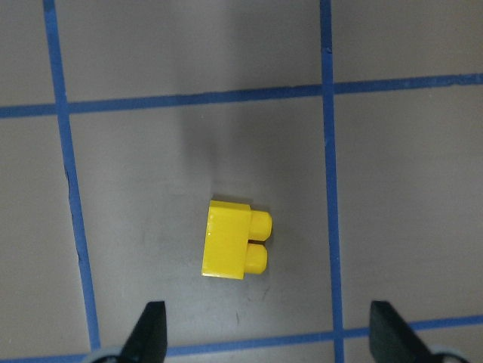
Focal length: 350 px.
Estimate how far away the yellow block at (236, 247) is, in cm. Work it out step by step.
Actual size ≈ 6.4 cm
Edge pixels: (233, 278), (241, 203)
Size in pixels = sqrt((241 - 233)^2 + (278 - 203)^2) = 75 px
Depth = focal length * actual size / size in pixels = 350 * 6.4 / 75 = 29.9 cm
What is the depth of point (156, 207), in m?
0.323
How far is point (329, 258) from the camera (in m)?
0.338
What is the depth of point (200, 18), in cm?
30.0
